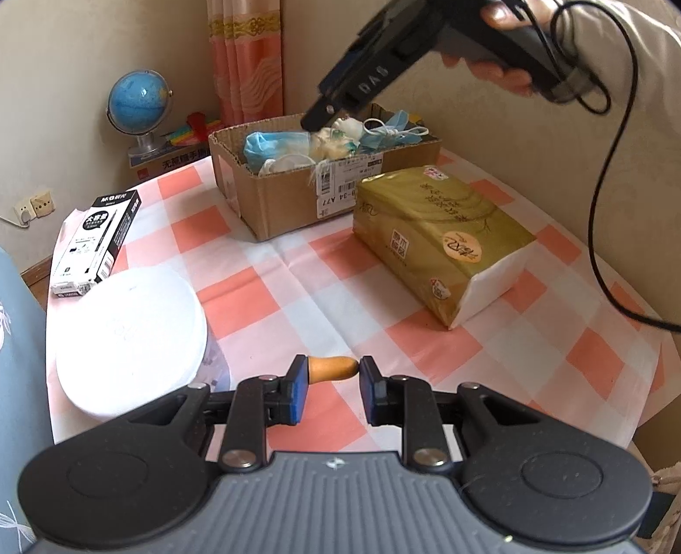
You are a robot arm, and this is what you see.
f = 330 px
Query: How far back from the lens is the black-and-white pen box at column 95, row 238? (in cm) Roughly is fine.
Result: Estimated at 27 cm.
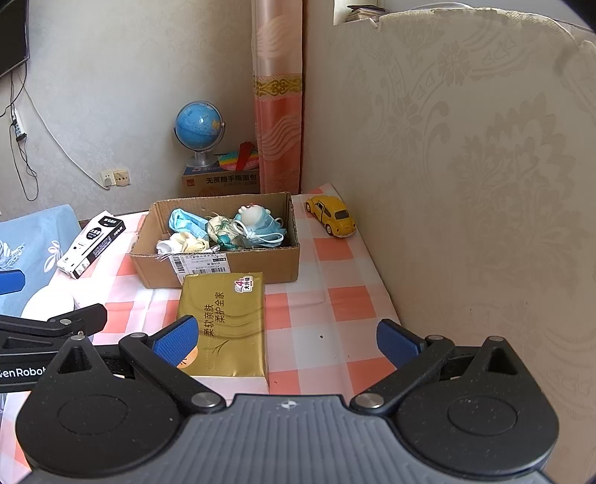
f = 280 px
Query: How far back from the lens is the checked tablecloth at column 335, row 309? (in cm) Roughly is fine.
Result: Estimated at 35 cm.
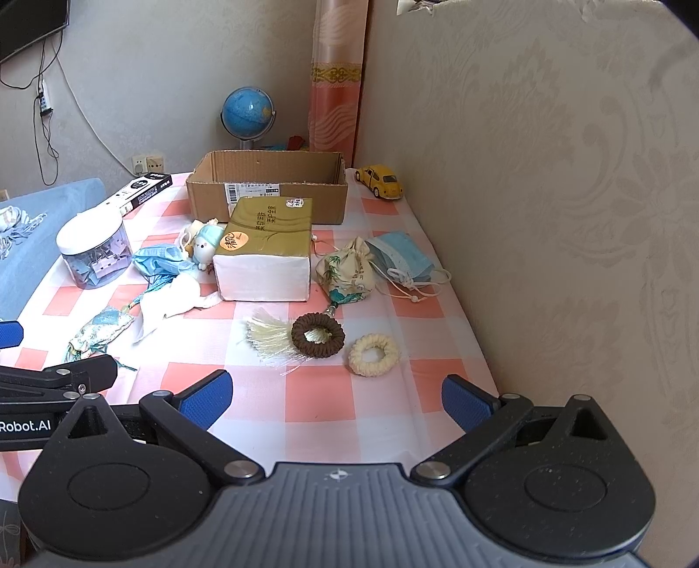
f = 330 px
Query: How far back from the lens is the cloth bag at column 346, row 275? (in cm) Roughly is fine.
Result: Estimated at 34 cm.
